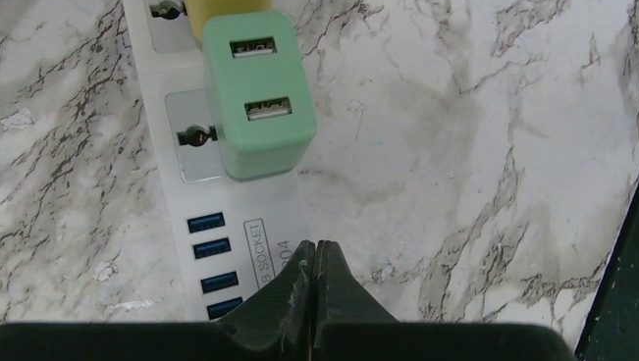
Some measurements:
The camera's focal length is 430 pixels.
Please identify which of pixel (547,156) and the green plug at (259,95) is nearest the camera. The green plug at (259,95)
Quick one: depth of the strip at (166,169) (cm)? 15.3 cm
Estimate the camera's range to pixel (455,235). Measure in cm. 20.6 cm
